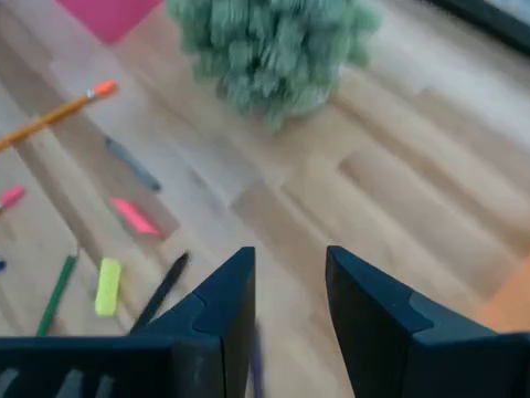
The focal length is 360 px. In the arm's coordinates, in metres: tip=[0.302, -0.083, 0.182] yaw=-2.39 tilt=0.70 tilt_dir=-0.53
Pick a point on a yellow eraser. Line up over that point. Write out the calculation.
Yellow eraser: pixel (110, 270)
Where the gripper would land: (330, 293)
Error right in the image ≈ -0.193 m
Error up in the image ≈ 0.020 m
Image right, in the arm's axes = (cos(yaw), sin(yaw)) = (cos(-2.39), sin(-2.39)) = (-0.731, -0.683)
Image up, in the arm's axes = (-sin(yaw), cos(yaw)) = (0.683, -0.731)
Move = error right * image right + error up * image up = -0.193 * (-0.731, -0.683) + 0.020 * (0.683, -0.731) = (0.155, 0.117) m
Target = tip + move = (0.302, -0.083) + (0.155, 0.117) = (0.457, 0.034) m
Distance to move = sqrt(0.155^2 + 0.117^2) = 0.194 m
Lined up to begin with (within 0.02 m)? 0.194 >= 0.02, so no
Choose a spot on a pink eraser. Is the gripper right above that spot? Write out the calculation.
Pink eraser: pixel (127, 209)
Where the gripper would land: (330, 293)
Error right in the image ≈ -0.178 m
Error up in the image ≈ 0.075 m
Image right, in the arm's axes = (cos(yaw), sin(yaw)) = (cos(-2.39), sin(-2.39)) = (-0.731, -0.683)
Image up, in the arm's axes = (-sin(yaw), cos(yaw)) = (0.683, -0.731)
Move = error right * image right + error up * image up = -0.178 * (-0.731, -0.683) + 0.075 * (0.683, -0.731) = (0.181, 0.067) m
Target = tip + move = (0.302, -0.083) + (0.181, 0.067) = (0.483, -0.016) m
Distance to move = sqrt(0.181^2 + 0.067^2) = 0.193 m
Lined up (within 0.02 m)? 0.193 >= 0.02, so no
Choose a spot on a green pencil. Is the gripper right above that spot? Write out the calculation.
Green pencil: pixel (71, 260)
Where the gripper would land: (330, 293)
Error right in the image ≈ -0.243 m
Error up in the image ≈ 0.031 m
Image right, in the arm's axes = (cos(yaw), sin(yaw)) = (cos(-2.39), sin(-2.39)) = (-0.731, -0.683)
Image up, in the arm's axes = (-sin(yaw), cos(yaw)) = (0.683, -0.731)
Move = error right * image right + error up * image up = -0.243 * (-0.731, -0.683) + 0.031 * (0.683, -0.731) = (0.199, 0.143) m
Target = tip + move = (0.302, -0.083) + (0.199, 0.143) = (0.501, 0.060) m
Distance to move = sqrt(0.199^2 + 0.143^2) = 0.245 m
Lined up (within 0.02 m)? 0.245 >= 0.02, so no
